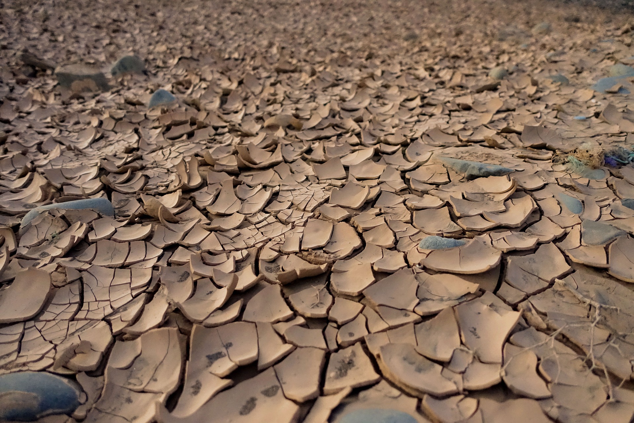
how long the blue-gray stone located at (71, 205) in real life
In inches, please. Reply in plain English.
Somewhere around 5 inches.

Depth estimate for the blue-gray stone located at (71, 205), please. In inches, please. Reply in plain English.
Close to 25 inches.

